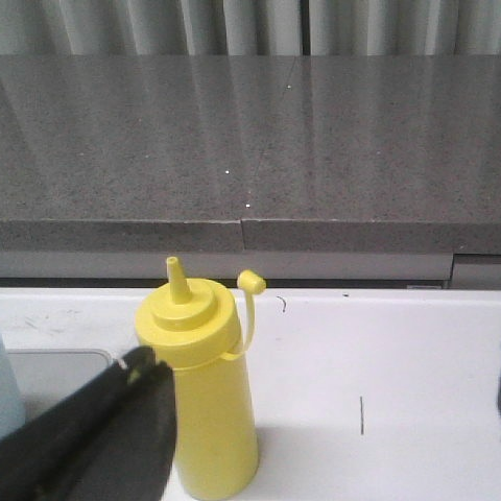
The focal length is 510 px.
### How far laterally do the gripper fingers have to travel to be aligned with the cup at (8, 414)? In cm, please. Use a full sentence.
Seen from the wrist camera, the cup at (8, 414) is offset from the fingertips by 22.2 centimeters left.

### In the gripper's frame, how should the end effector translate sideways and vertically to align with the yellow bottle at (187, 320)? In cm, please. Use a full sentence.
The sideways and vertical offset from the gripper's axis to the yellow bottle at (187, 320) is 8.1 centimeters left and 7.6 centimeters down.

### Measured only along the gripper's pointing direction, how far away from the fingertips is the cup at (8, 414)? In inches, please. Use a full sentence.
Along where the gripper points, the separation between its tips and the cup at (8, 414) is 7.6 inches.

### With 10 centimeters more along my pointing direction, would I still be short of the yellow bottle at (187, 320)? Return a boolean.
True

